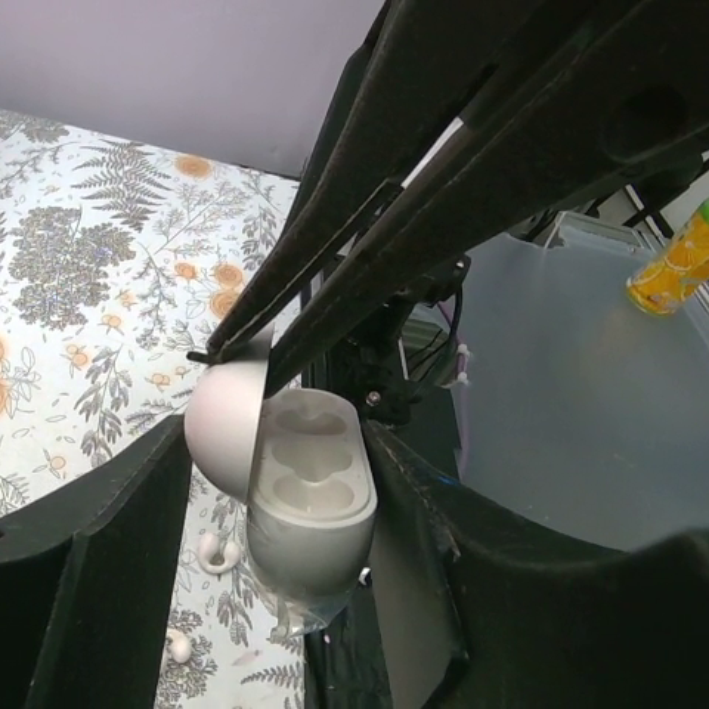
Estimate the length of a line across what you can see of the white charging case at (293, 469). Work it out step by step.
True size ≈ 4.6 cm
Opposite edges: (234, 360), (354, 582)
Size in pixels = √((354 - 234)² + (582 - 360)²) = 252 px
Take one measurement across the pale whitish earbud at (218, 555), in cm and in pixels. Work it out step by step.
True size ≈ 2.6 cm
Opposite edges: (198, 548), (237, 563)
Size in pixels = √((237 - 198)² + (563 - 548)²) = 42 px
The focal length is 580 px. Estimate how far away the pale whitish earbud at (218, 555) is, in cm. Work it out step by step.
Depth = focal length × true size / size in pixels = 580 × 2.6 / 42 = 35.9 cm
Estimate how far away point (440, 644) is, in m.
0.075
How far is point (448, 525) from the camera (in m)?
0.082
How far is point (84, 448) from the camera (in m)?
0.392
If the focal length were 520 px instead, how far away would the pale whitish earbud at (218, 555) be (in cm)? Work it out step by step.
Depth = focal length × true size / size in pixels = 520 × 2.6 / 42 = 32.2 cm
